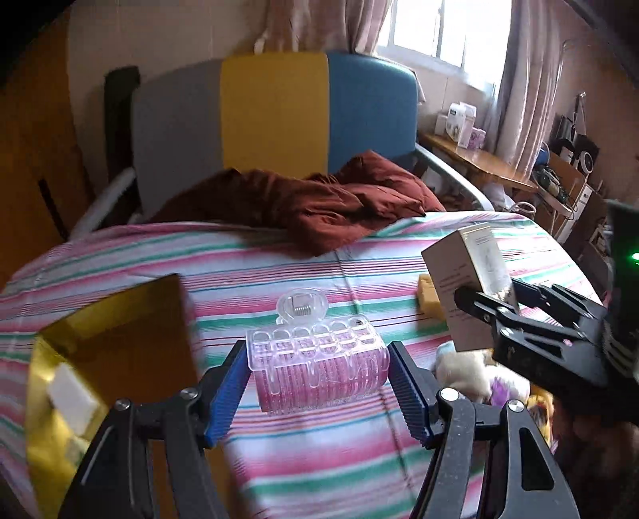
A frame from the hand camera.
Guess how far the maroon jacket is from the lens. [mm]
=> approx. 349mm
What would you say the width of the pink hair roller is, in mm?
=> approx. 63mm
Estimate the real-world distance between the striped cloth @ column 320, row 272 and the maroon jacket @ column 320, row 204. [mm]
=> approx. 103mm
